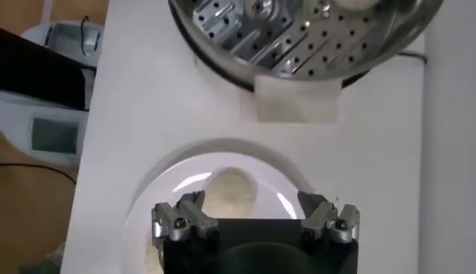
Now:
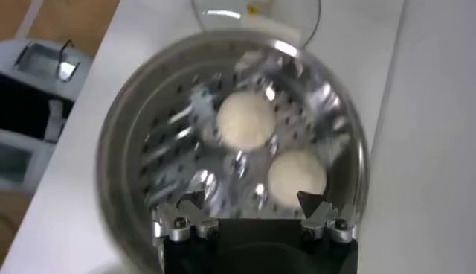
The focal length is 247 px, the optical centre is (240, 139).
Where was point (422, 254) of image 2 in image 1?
out of view
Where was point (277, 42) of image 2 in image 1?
out of view
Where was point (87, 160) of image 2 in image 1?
[131, 59]
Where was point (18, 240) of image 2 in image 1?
[86, 142]
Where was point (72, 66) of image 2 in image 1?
[94, 38]
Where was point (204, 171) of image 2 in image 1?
out of view
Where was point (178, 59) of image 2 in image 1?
out of view
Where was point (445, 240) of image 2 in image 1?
out of view
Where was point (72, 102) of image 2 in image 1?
hidden
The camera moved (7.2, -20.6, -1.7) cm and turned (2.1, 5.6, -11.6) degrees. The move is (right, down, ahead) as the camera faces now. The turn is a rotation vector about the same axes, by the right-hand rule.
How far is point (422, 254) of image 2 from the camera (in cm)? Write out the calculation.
Match in image 1: out of view, so can't triangulate
Depth by eye ≈ 51.9 cm
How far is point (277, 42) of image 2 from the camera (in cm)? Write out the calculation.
Match in image 1: out of view, so can't triangulate
Depth by eye ≈ 28.9 cm
